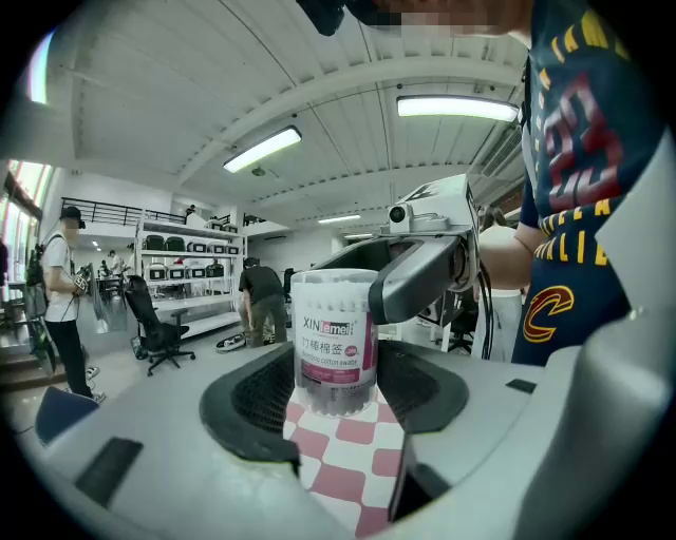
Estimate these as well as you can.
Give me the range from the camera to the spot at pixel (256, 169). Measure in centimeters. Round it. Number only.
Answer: 185
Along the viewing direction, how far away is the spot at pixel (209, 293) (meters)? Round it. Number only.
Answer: 4.50
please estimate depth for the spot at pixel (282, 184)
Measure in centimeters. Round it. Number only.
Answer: 299
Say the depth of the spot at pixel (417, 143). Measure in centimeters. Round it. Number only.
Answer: 183
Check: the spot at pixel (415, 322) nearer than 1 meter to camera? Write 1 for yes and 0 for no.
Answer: 0
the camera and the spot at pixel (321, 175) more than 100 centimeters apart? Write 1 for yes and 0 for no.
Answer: 1
